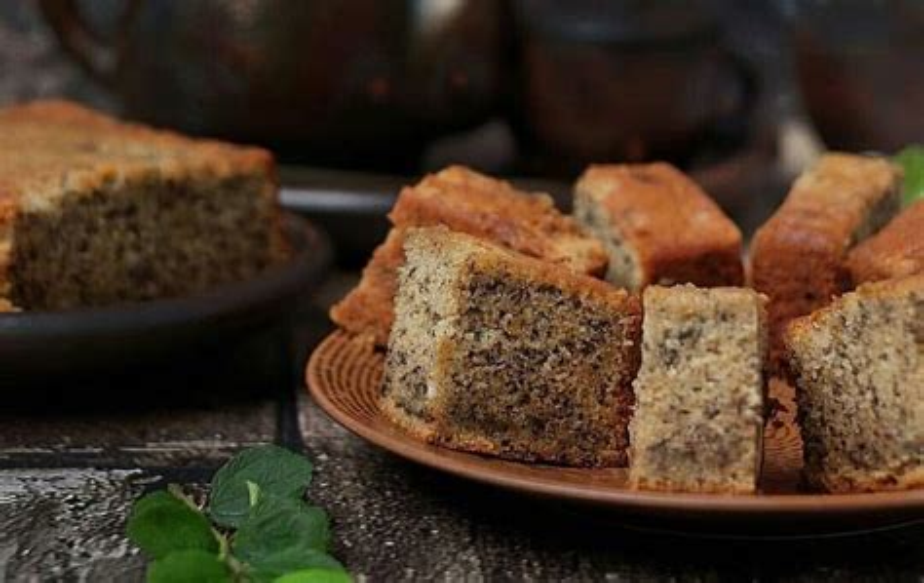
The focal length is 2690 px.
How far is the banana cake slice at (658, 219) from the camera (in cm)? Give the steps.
Edge pixels: (582, 224), (737, 225)
True span ≈ 4.5 cm
Span in pixels = sqrt((737 - 582)^2 + (225 - 224)^2) = 155 px
Depth = focal length * true span / span in pixels = 2690 * 4.5 / 155 = 78.1 cm
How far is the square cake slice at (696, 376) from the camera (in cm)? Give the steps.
Edge pixels: (700, 287), (689, 493)
True span ≈ 5.1 cm
Span in pixels = sqrt((700 - 689)^2 + (493 - 287)^2) = 206 px
Depth = focal length * true span / span in pixels = 2690 * 5.1 / 206 = 66.6 cm
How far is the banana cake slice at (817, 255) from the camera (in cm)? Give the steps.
Edge pixels: (901, 168), (769, 340)
True span ≈ 6.3 cm
Span in pixels = sqrt((901 - 769)^2 + (340 - 168)^2) = 217 px
Depth = focal length * true span / span in pixels = 2690 * 6.3 / 217 = 78.1 cm
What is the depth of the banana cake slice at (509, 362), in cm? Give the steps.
Edge pixels: (391, 325), (637, 370)
True span ≈ 6.5 cm
Span in pixels = sqrt((637 - 391)^2 + (370 - 325)^2) = 250 px
Depth = focal length * true span / span in pixels = 2690 * 6.5 / 250 = 69.9 cm
